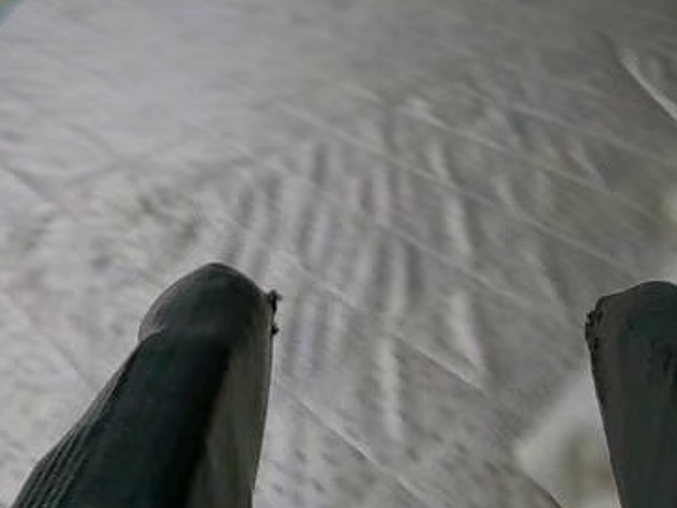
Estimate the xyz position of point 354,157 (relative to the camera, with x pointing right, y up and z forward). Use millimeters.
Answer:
(18, 100, 789)

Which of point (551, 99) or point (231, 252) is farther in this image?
point (551, 99)

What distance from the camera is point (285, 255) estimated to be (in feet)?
2.170

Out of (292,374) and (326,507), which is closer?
(326,507)

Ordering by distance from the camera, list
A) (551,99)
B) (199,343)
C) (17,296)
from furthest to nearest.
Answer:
(551,99) → (17,296) → (199,343)

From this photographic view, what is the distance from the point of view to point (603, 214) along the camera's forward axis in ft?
2.251

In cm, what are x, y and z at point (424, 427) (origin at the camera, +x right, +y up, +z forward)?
(5.8, -11.6, 50.0)

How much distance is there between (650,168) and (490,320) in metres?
0.296

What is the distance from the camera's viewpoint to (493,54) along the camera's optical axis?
979 mm

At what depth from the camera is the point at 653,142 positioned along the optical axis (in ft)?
2.589

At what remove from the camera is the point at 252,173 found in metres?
0.774

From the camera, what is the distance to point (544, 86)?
0.904 metres

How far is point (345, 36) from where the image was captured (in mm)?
1054

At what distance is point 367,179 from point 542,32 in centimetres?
44.1

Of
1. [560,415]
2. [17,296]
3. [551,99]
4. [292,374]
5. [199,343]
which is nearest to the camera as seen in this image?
[199,343]

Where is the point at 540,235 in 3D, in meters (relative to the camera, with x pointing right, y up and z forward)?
(0.181, 0.016, 0.666)

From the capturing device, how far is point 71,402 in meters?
0.541

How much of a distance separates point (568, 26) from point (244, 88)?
464 millimetres

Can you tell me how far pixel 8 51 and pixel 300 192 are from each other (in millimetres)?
587

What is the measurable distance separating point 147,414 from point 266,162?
29.05 inches

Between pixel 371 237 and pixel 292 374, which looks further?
pixel 371 237

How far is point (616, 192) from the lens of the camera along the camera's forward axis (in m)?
0.717

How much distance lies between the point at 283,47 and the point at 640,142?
49.2cm
